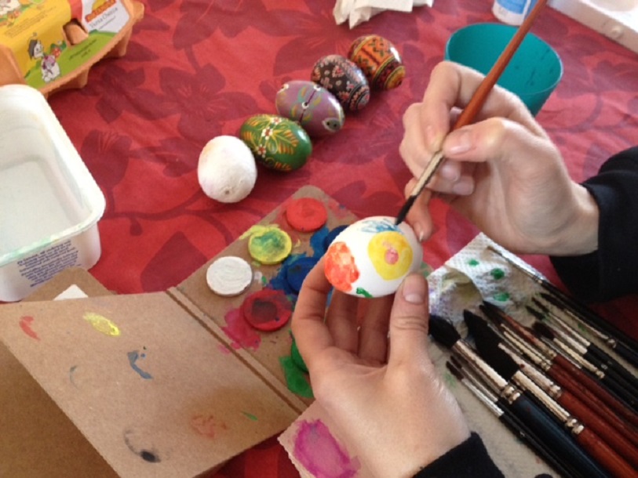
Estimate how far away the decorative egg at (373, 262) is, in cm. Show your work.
Edges: (323, 256), (423, 255)
Real span ≈ 5.5 cm
Span in the image = √((423 - 323)² + (256 - 255)²) = 100 px
Focal length ≈ 650 px
Distance = focal length · real span / span in the image = 650 · 5.5 / 100 = 35.8 cm
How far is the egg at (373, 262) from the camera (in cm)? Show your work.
Edges: (323, 257), (422, 257)
Real span ≈ 5.5 cm
Span in the image = 422 - 323 = 99 px
Distance = focal length · real span / span in the image = 650 · 5.5 / 99 = 36.1 cm
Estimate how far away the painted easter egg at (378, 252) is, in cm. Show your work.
Edges: (323, 257), (422, 257)
Real span ≈ 5.5 cm
Span in the image = 422 - 323 = 99 px
Distance = focal length · real span / span in the image = 650 · 5.5 / 99 = 36.1 cm
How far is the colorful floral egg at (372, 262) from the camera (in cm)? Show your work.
Edges: (323, 257), (422, 257)
Real span ≈ 5.5 cm
Span in the image = 422 - 323 = 99 px
Distance = focal length · real span / span in the image = 650 · 5.5 / 99 = 36.1 cm
